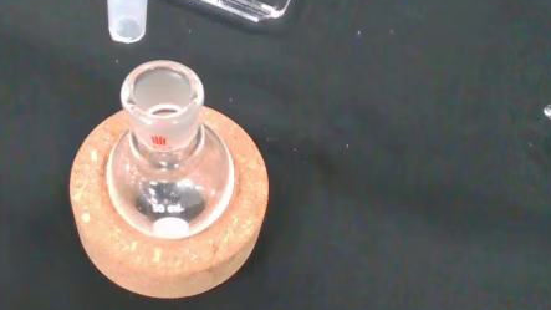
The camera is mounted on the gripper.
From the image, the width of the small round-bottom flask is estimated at 43 mm.
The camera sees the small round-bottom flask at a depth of 276 mm.
